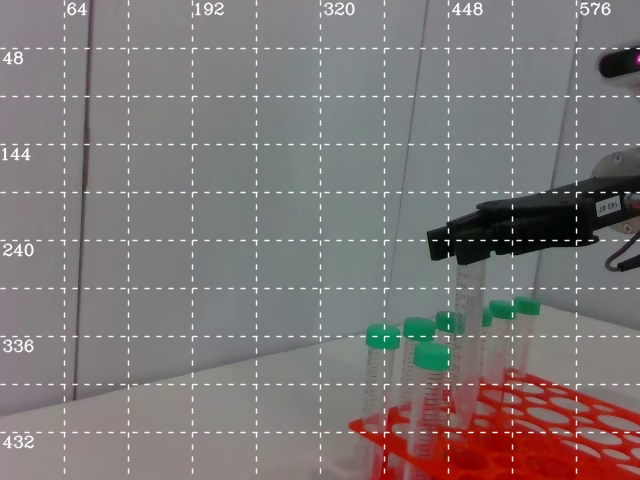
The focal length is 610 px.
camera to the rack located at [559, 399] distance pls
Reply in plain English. Its depth is about 49.8 cm.
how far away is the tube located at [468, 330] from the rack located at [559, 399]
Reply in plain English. Roughly 16.5 cm.
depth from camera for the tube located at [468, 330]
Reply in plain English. The depth is 38.9 cm.
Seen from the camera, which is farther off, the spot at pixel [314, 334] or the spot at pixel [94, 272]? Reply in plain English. the spot at pixel [314, 334]
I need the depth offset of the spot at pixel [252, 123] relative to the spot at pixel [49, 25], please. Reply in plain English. Roughly 13.5 cm.
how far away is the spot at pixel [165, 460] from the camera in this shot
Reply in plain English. That's 42.5 cm.
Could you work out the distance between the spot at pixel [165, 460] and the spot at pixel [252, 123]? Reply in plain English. It's about 30.4 cm.
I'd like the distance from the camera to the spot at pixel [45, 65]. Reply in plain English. That's 44.0 cm.
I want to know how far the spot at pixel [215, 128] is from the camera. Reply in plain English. 54.5 cm.
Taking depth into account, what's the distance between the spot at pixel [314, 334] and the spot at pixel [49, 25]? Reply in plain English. Roughly 40.7 cm.
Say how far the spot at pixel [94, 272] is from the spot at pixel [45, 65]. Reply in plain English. About 16.2 cm apart.
